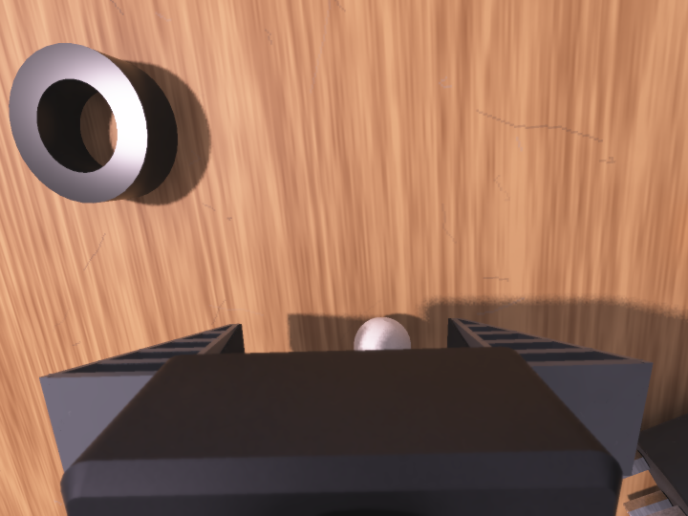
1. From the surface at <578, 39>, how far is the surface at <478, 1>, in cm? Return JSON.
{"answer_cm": 3.5}
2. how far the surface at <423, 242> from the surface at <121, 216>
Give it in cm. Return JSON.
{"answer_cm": 12.9}
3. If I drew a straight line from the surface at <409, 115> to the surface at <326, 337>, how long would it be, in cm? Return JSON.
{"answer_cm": 9.6}
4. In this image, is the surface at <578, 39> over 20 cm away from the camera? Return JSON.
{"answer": false}
